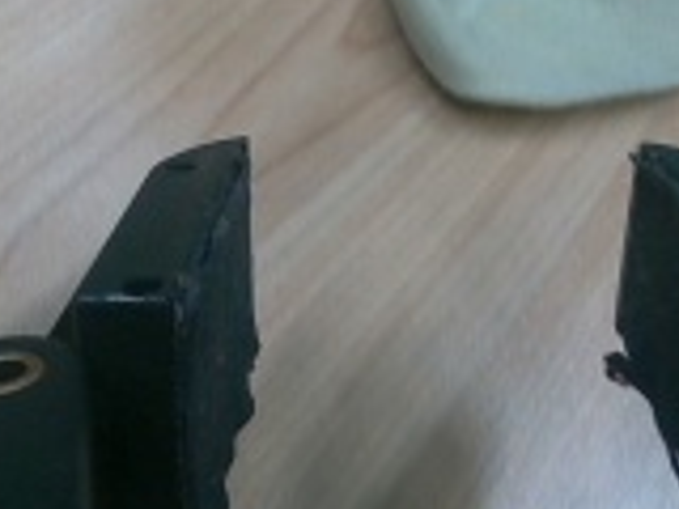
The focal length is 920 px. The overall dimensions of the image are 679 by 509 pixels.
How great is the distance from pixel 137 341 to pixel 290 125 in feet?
0.247

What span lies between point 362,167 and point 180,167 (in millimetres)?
50

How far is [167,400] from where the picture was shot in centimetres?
7.2

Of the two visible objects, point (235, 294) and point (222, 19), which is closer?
point (235, 294)

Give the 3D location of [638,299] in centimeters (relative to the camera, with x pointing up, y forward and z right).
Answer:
(-0.4, 9.4, 3.1)

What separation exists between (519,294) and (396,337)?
2.0 cm

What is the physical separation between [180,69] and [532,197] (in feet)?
0.191

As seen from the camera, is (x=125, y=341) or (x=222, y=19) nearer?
(x=125, y=341)

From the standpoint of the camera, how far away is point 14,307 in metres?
0.118

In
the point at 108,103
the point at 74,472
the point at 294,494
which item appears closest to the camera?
the point at 74,472

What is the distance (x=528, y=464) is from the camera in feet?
0.402

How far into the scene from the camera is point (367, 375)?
0.406 ft

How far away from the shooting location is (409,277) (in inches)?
5.21

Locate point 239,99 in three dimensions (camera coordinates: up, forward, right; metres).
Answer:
(0.024, 0.141, -0.015)

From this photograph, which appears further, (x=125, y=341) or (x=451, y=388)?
(x=451, y=388)

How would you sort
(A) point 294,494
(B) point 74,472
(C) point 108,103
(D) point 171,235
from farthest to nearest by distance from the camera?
(C) point 108,103 > (A) point 294,494 > (D) point 171,235 > (B) point 74,472

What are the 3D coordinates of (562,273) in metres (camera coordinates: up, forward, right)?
(-0.003, 0.138, 0.033)

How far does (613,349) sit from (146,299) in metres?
0.084

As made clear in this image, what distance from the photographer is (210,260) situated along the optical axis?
0.257 feet

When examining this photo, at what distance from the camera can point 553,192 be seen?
14.5 centimetres

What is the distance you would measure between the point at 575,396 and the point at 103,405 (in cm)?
7.6

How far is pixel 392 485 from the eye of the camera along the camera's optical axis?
11.7 cm

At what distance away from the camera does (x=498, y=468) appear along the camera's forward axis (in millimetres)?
121
